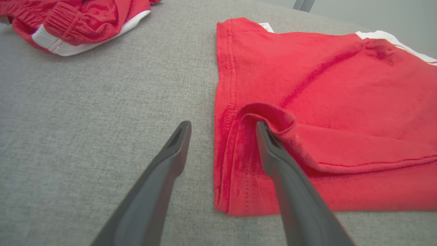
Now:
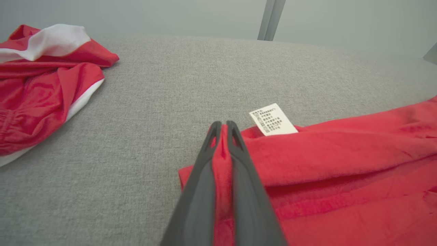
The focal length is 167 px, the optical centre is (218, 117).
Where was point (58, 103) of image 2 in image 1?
[114, 18]
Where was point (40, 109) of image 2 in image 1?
[101, 17]
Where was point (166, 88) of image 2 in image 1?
[204, 26]
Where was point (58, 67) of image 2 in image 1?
out of view
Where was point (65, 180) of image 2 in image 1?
[118, 74]
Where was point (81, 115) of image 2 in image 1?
[130, 34]
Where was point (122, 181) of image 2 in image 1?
[165, 83]
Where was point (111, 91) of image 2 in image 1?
[155, 21]
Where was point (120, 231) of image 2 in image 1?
[162, 114]
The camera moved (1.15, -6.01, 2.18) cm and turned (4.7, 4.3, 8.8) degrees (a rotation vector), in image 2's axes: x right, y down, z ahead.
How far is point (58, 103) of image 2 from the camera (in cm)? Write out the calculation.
In image 1: (114, 18)
Lens distortion: too large to triangulate
Estimated depth ≈ 15.3 cm
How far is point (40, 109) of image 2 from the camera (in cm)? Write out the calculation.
In image 1: (101, 17)
Lens distortion: too large to triangulate
Estimated depth ≈ 13.6 cm
